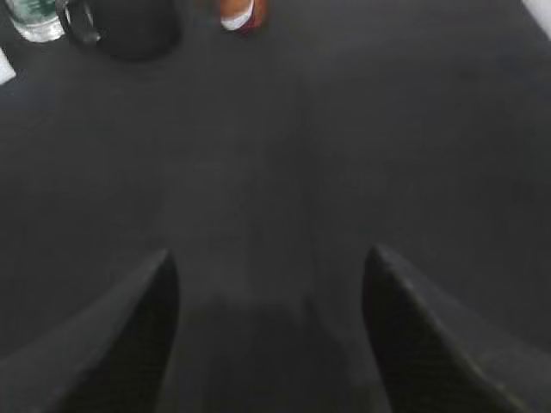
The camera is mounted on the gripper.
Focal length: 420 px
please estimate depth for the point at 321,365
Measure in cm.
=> approx. 23.5 cm
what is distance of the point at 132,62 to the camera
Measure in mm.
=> approx. 413 mm
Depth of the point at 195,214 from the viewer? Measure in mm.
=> approx. 302 mm
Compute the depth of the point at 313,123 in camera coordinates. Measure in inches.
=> approx. 13.9 in
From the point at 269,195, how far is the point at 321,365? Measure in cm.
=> approx. 12.3 cm
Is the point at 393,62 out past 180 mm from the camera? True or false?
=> true
